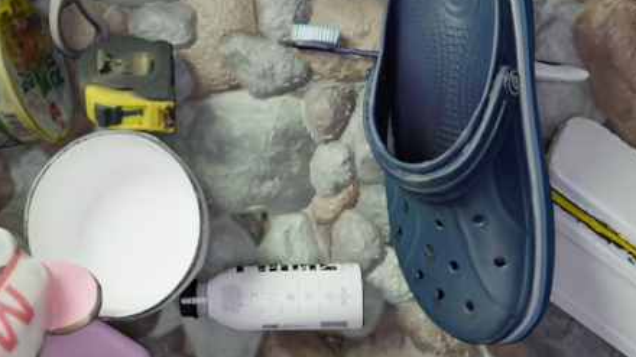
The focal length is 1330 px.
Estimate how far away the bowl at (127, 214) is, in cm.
82.8
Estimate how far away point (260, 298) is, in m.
0.818
